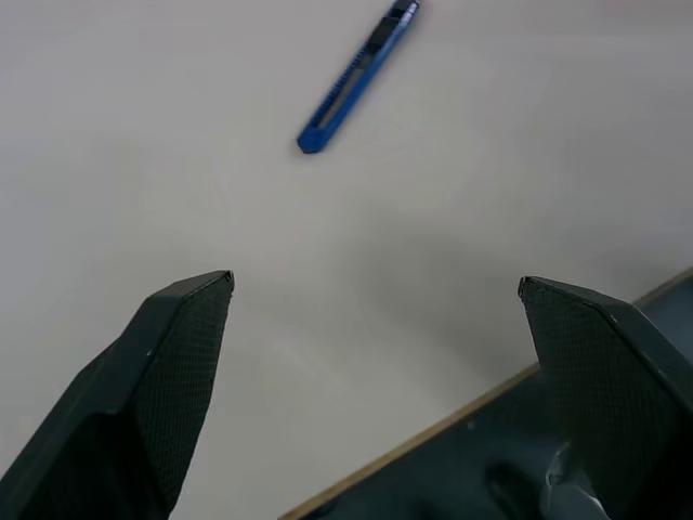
Estimate the true distance between the spot at (321,107) and the spot at (165,320). Round it.
Answer: 16 cm
Estimate the true distance between the spot at (380,30) and the spot at (606,392). Round it.
Answer: 21 cm
Estimate the true distance between the spot at (165,381) and the spot at (197,432). Round it.
Answer: 2 cm
How far is the spot at (165,381) from where the picture was taken? Round it.
Answer: 7 cm
Checking: how far is the spot at (606,392) from my camera right now? Round it.
Answer: 7 cm
Is the spot at (355,360) less than 8 cm from the camera?
Answer: No
